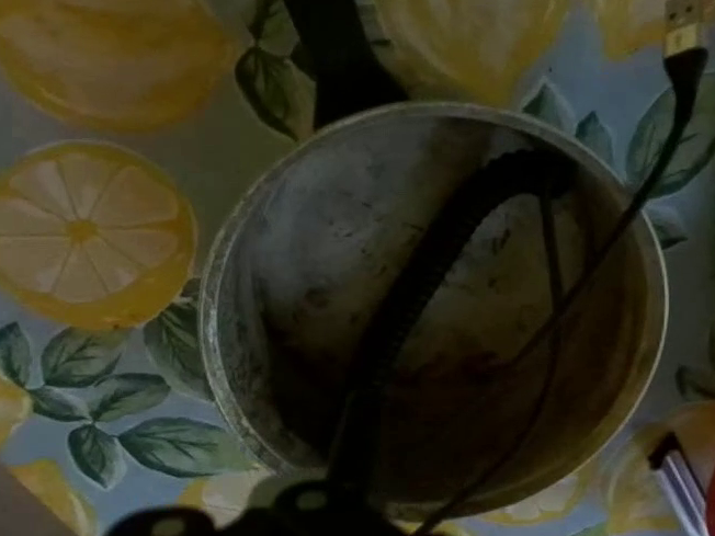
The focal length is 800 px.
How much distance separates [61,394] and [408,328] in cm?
14.9

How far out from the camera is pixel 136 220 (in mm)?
318

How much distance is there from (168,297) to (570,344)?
0.166m

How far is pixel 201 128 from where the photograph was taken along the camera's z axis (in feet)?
0.993

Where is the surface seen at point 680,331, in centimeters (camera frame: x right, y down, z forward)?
(14.2, 2.8, 33.8)

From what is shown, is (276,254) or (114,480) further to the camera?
(114,480)

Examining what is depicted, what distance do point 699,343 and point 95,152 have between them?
258mm

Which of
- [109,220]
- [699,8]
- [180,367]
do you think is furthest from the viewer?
[180,367]

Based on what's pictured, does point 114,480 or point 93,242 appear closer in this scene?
point 93,242

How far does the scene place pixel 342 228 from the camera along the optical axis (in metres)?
0.316

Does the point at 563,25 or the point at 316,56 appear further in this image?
the point at 563,25

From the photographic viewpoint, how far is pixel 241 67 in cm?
29.3

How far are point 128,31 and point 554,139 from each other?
0.487 ft

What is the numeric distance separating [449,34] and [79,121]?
0.134 meters

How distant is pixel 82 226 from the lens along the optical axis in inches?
12.55

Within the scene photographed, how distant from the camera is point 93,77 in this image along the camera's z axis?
295 mm

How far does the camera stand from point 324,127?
25.2 centimetres

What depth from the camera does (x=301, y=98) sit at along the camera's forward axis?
29.7 centimetres

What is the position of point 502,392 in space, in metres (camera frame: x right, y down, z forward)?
(0.064, 0.055, 0.345)

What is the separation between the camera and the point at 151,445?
1.191ft

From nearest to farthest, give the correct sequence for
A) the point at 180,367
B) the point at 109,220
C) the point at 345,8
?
the point at 345,8 < the point at 109,220 < the point at 180,367

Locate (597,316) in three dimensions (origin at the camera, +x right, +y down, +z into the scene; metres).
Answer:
(0.097, 0.019, 0.316)

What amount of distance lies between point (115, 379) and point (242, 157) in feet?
0.371
